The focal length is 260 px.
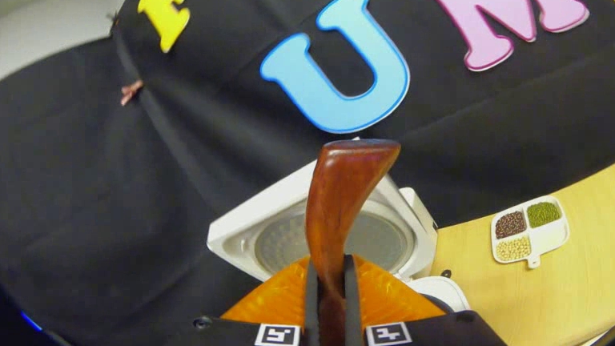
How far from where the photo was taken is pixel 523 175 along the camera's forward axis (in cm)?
45.8

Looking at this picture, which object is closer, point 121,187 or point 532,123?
point 532,123

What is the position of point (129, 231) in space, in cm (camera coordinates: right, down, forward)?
(-70.9, 29.1, 81.2)

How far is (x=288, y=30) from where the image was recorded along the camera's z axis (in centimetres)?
52.9

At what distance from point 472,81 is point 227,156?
0.707m

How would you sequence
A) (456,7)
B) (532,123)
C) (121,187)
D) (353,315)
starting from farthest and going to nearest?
(121,187)
(532,123)
(456,7)
(353,315)

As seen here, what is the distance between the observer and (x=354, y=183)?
9.8cm

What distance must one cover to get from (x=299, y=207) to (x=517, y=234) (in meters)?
0.442

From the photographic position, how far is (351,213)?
0.342 feet

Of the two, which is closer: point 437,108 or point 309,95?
point 437,108

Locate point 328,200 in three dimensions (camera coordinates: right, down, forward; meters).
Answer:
(0.008, 0.012, 0.101)

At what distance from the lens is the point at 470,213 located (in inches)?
23.13

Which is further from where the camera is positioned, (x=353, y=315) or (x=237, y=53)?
(x=237, y=53)

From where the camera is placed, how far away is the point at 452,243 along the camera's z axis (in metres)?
0.501

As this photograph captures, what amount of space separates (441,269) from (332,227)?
492 millimetres

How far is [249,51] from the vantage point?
1.962 ft

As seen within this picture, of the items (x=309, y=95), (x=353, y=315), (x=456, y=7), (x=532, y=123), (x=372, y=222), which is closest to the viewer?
(x=353, y=315)

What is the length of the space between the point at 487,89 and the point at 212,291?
3.930 feet

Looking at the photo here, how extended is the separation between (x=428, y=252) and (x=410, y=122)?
1.190 feet

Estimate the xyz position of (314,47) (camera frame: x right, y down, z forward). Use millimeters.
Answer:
(11, -326, 526)

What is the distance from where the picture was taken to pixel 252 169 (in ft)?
2.546

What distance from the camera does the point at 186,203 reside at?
0.905m

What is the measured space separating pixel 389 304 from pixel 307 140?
0.615 m
